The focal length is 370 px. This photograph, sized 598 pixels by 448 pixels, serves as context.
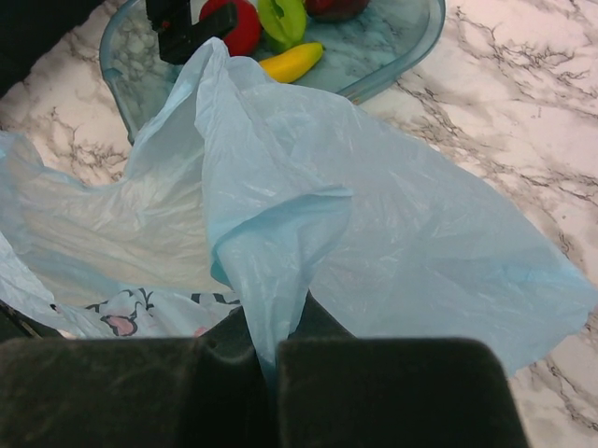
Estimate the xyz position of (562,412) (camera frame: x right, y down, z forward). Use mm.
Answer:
(259, 185, 360)

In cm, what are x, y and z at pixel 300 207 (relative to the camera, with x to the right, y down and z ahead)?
(0.0, -0.6, 12.8)

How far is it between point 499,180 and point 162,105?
1.424 feet

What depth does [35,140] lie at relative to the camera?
51.0 cm

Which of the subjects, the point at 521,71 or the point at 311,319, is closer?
the point at 311,319

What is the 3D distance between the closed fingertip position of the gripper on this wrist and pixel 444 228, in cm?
13.1

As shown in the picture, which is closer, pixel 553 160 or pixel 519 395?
pixel 519 395

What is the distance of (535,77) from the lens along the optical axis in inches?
16.87

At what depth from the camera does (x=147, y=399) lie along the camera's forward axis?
0.100 feet

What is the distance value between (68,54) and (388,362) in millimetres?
665

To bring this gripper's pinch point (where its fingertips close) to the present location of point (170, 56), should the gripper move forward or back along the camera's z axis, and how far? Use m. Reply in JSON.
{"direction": "forward", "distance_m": 0.227}

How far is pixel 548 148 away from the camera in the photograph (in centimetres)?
41.1

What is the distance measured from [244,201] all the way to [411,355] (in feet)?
0.329

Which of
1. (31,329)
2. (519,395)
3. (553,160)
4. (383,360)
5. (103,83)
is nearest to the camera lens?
(383,360)

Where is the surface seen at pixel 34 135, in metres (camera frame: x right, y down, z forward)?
(-0.378, -0.128, 0.513)

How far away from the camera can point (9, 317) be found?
18.42 inches

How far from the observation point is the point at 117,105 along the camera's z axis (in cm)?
48.2

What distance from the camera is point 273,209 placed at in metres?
0.123

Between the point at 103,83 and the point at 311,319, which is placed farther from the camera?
the point at 103,83

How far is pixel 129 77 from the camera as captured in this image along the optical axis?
0.509 metres

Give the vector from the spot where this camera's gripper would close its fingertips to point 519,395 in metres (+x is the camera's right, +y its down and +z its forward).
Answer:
(0.227, 0.153, 0.219)

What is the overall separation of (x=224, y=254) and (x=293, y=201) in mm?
32

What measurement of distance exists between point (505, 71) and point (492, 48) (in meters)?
0.034

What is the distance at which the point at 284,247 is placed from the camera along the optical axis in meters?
0.115

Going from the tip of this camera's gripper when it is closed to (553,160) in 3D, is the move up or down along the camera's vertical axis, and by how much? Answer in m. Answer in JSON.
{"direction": "up", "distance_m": 0.094}

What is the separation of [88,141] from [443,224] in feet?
1.573

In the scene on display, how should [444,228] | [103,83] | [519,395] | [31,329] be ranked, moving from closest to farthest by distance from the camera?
[444,228]
[519,395]
[31,329]
[103,83]
